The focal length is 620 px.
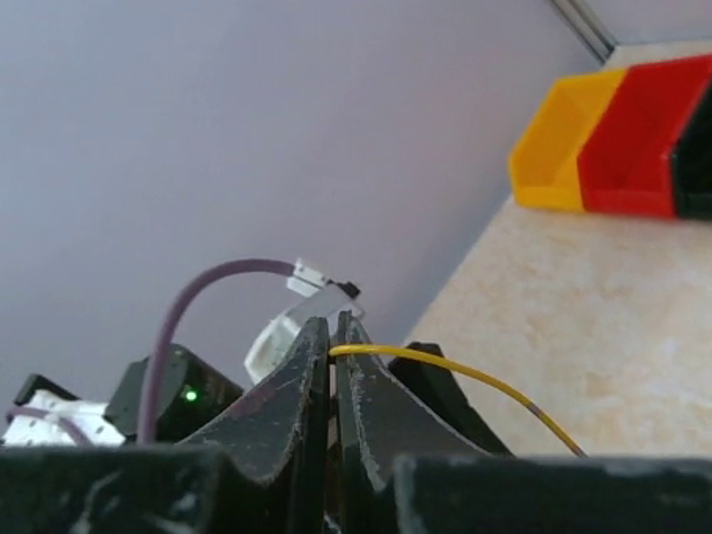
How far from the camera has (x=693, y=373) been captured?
55.4 cm

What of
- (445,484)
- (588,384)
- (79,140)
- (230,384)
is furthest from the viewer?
(79,140)

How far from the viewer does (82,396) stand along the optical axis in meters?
0.814

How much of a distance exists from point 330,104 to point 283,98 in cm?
6.7

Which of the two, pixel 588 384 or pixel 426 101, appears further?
pixel 426 101

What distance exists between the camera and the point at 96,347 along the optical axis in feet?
2.638

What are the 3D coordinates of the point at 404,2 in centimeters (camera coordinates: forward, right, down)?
(83.1, 6.7, -36.4)

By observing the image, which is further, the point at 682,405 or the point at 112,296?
the point at 112,296

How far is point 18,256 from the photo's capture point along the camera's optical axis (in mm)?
740

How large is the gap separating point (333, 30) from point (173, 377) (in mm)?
612

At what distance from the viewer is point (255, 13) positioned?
0.764m

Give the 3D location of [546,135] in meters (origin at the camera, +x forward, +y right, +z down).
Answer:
(0.835, 0.259, -0.179)

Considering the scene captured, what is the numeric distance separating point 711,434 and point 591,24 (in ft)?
2.162

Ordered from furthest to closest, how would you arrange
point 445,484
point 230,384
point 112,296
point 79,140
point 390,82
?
point 390,82
point 112,296
point 79,140
point 230,384
point 445,484

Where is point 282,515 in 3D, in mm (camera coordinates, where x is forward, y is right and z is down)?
(46, -5, 18)

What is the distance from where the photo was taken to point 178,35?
738 mm

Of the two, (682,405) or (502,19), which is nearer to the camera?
(682,405)

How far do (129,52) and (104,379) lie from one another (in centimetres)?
42.2

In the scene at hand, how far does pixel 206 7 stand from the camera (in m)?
0.741

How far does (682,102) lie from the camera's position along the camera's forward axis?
0.713 metres

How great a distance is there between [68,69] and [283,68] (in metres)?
0.260

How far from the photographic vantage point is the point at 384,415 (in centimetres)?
8.7

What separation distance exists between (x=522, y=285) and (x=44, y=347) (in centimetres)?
61.3
